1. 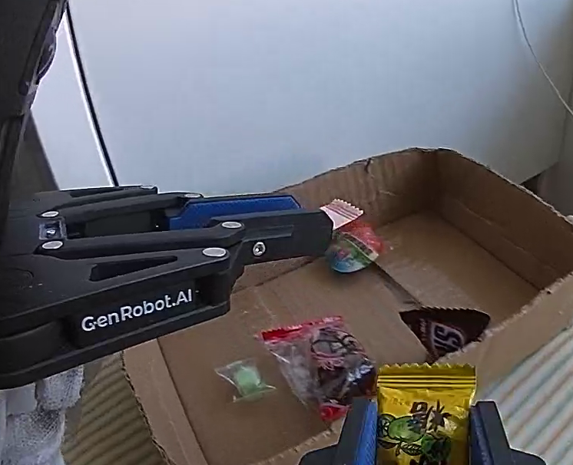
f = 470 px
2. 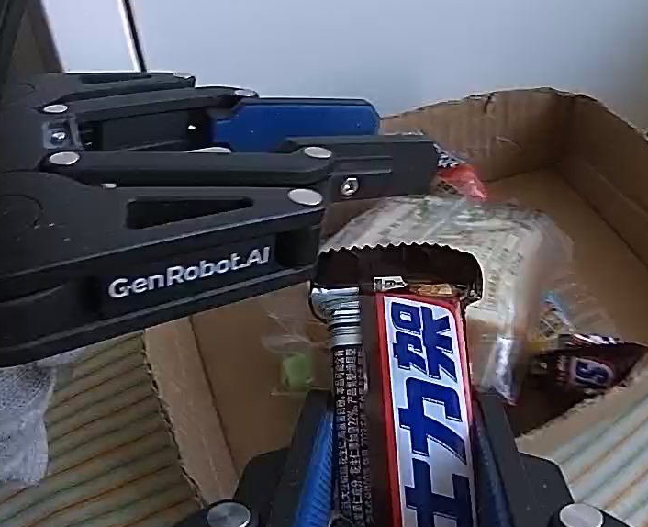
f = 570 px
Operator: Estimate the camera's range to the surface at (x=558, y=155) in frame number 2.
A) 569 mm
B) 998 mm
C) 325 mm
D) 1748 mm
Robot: C
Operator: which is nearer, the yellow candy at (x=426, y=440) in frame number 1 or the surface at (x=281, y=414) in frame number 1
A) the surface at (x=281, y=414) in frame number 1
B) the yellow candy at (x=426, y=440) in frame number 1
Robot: B
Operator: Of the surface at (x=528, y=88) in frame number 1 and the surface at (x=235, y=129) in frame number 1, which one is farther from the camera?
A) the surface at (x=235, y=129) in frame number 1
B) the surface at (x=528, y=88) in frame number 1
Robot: B
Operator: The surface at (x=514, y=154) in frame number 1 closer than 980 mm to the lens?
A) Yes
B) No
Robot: A
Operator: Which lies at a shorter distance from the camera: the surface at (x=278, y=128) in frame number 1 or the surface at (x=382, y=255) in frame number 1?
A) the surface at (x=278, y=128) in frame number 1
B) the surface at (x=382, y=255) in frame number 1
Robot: B
